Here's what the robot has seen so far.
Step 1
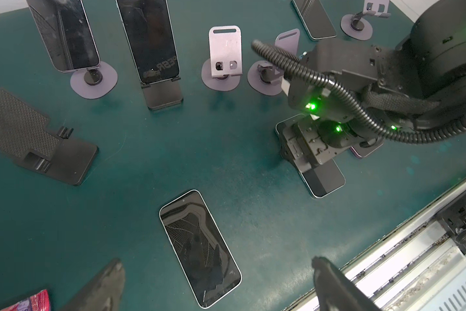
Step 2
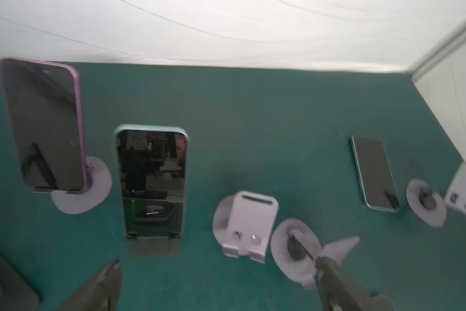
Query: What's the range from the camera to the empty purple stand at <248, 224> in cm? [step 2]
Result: about 29.1 centimetres
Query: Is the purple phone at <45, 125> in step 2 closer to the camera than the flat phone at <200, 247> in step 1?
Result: yes
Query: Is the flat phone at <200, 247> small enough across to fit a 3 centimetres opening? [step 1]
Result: no
